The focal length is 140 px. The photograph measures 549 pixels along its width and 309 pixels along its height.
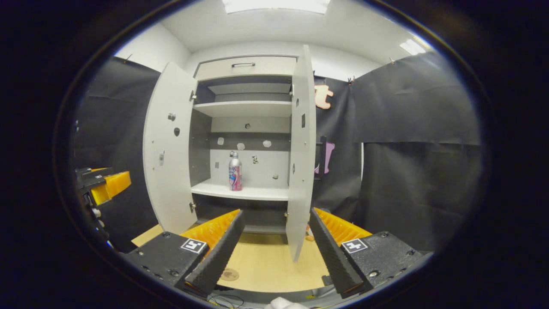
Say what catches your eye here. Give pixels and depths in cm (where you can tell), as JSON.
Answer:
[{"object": "pink label", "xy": [234, 171], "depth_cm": 60.5}, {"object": "round coaster", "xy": [230, 274]}]

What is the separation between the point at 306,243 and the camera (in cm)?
60.4

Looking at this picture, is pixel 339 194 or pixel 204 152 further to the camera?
pixel 339 194

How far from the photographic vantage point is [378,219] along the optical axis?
2.204 feet

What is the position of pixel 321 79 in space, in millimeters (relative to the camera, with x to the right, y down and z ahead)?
(434, -842, 1046)

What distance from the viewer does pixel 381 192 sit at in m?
0.714

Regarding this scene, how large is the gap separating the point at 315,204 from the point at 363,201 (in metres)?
0.423

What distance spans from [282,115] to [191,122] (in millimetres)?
493

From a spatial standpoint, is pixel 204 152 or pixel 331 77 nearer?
pixel 204 152

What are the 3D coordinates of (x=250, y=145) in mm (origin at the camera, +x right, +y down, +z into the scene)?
(-146, -80, 794)

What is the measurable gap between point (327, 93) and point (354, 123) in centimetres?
39.6

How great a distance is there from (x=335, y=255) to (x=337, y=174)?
3.704 feet

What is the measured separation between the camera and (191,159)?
0.567 metres

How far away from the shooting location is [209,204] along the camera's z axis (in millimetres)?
747

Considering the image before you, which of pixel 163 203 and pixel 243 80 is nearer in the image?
pixel 163 203

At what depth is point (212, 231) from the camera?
9.4 cm

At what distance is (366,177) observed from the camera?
90.4 centimetres

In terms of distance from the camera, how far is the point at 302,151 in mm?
353
